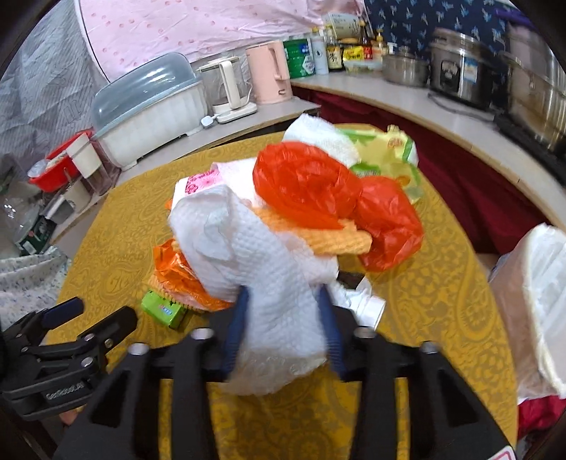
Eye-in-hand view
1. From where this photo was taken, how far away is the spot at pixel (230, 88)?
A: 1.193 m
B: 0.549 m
B
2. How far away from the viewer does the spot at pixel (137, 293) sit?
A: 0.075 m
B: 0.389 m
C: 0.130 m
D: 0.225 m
D
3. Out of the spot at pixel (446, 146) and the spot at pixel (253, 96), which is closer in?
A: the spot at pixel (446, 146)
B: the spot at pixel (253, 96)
A
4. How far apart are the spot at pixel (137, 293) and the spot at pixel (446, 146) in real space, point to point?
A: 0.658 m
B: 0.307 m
A
